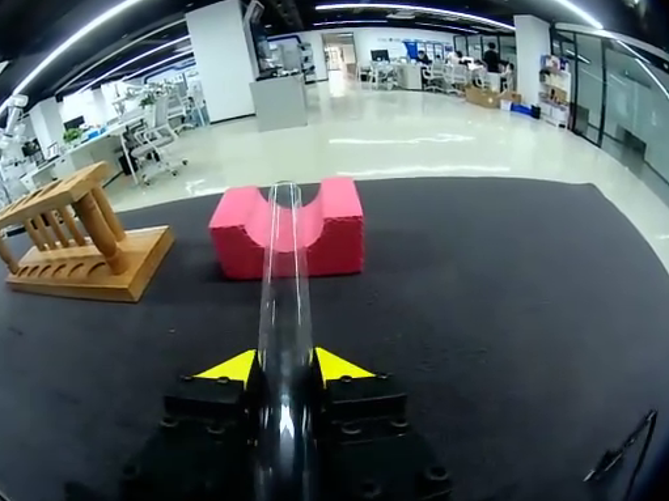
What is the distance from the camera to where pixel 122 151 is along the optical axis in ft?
9.468

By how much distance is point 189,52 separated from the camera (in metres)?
3.993

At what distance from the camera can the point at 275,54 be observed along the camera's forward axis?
186.13 inches

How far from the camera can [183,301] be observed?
142mm

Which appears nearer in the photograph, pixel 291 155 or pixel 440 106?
pixel 291 155

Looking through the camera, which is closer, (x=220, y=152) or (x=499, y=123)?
(x=220, y=152)

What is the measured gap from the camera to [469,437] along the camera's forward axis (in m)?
0.080

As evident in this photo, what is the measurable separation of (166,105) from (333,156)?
6.911ft

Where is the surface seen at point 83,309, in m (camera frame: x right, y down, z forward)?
(-0.175, 0.043, 0.132)

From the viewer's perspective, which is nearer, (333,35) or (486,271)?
(486,271)

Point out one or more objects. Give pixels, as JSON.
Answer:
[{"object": "test tube", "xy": [283, 275]}]

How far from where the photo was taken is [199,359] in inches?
4.43

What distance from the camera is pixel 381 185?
0.781 feet

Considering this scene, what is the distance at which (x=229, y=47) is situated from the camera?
11.666ft

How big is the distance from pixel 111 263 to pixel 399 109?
4608mm

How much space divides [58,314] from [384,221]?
260mm

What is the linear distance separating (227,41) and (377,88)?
327.0cm

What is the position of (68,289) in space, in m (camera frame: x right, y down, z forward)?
(-0.202, 0.031, 0.138)
